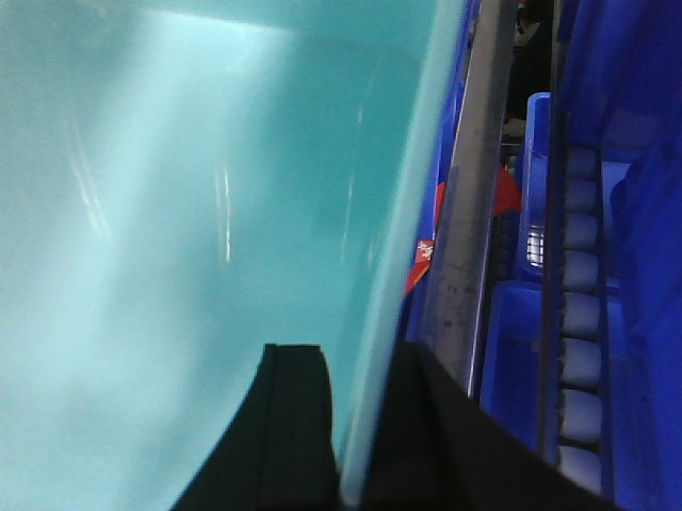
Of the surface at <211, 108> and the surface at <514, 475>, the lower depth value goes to the surface at <514, 475>.
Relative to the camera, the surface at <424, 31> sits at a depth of 21.5 cm.
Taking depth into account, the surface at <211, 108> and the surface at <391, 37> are 7.9 cm apart.
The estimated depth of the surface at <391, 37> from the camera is 21.7 cm.
